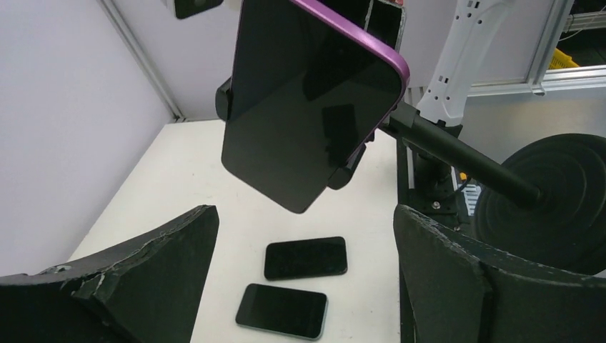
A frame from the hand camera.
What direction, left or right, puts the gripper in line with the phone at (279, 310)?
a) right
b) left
b) left
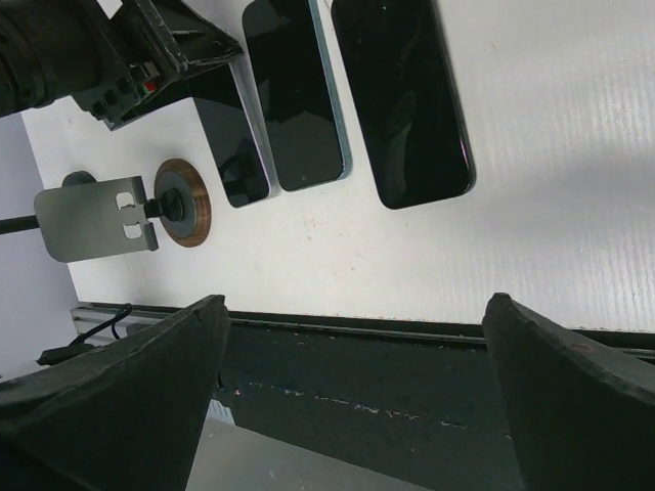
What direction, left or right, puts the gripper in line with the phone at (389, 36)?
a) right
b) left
a) right
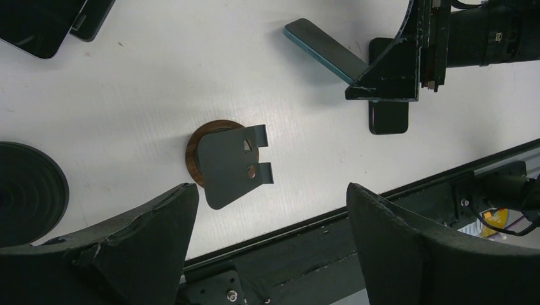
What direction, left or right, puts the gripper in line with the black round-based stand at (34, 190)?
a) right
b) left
b) left
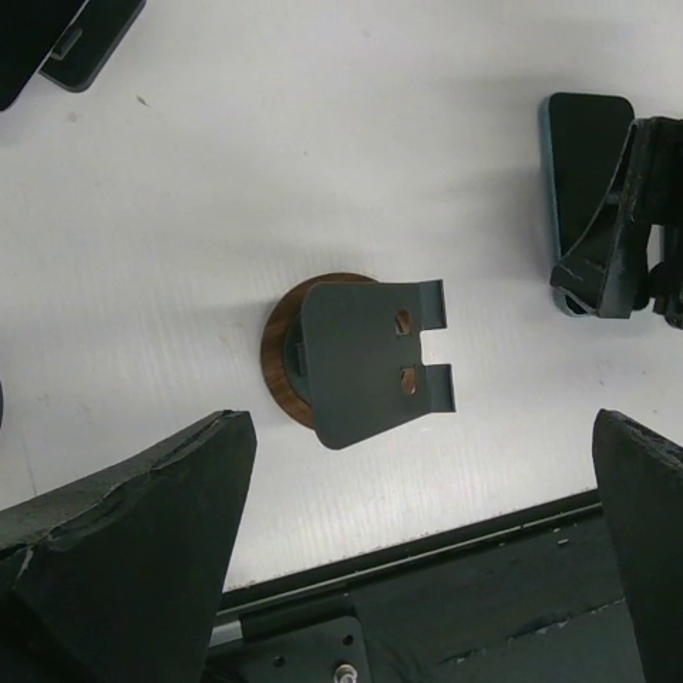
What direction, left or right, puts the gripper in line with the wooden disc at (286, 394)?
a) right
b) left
b) left
